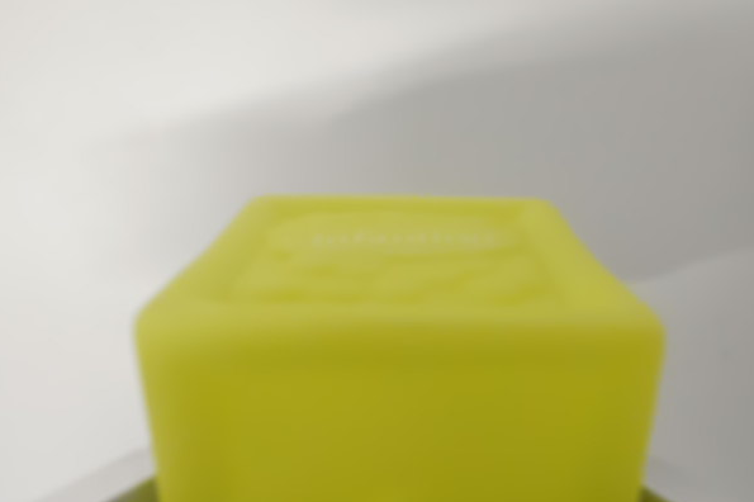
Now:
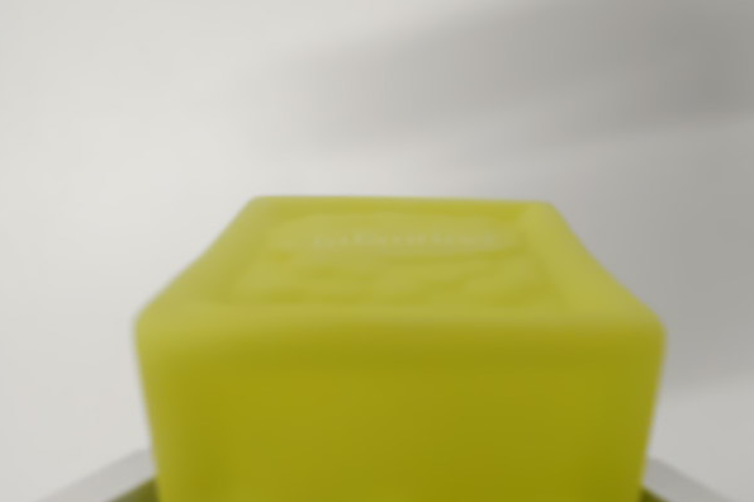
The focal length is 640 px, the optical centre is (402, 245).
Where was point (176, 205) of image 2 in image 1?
[7, 316]
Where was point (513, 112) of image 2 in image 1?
[589, 157]
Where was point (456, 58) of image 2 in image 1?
[489, 64]
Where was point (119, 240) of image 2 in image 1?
out of view
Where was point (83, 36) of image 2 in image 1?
out of view
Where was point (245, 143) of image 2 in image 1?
[118, 212]
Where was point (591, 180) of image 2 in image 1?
[720, 273]
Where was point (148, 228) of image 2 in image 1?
out of view
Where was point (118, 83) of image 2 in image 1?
out of view
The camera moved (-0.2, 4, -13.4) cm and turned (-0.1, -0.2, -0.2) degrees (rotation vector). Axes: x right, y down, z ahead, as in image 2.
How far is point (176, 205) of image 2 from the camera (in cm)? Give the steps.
In image 1: (7, 316)
Lens distortion: small
Without the rotation = (7, 316) rotated by (0.1, 0.2, 0.2) degrees = (10, 313)
Shift in x = 10 - 176 = -166 px
Pixels from centre = 10 - 402 = -392 px
Depth = (focal length * move right - pixels from centre * move ahead) / shift = (640 * (-0.2) - (-392) * (-13.4)) / (-166) = (-128 - 5252.8) / (-166) = -5380.8 / (-166) = 32.4 cm
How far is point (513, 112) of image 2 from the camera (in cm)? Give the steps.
In image 1: (589, 157)
Lens distortion: small
Without the rotation = (589, 157) rotated by (0.1, 0.2, 0.2) degrees = (592, 156)
Shift in x = 592 - 513 = 79 px
Pixels from centre = 592 - 402 = 190 px
Depth = (focal length * move right - pixels from centre * move ahead) / shift = (640 * (-0.2) - 190 * (-13.4)) / 79 = (-128 - (-2546)) / 79 = 2418 / 79 = 30.6 cm
